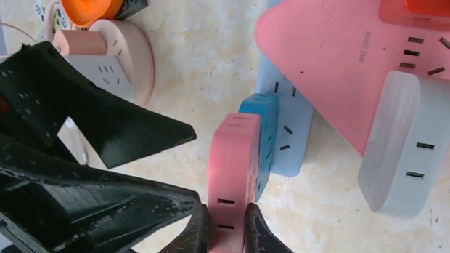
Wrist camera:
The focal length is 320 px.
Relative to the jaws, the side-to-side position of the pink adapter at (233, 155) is 0.2 cm right.
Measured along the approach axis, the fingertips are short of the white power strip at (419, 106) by 1.7 cm.
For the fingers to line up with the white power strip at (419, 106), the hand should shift 7.5 cm right.
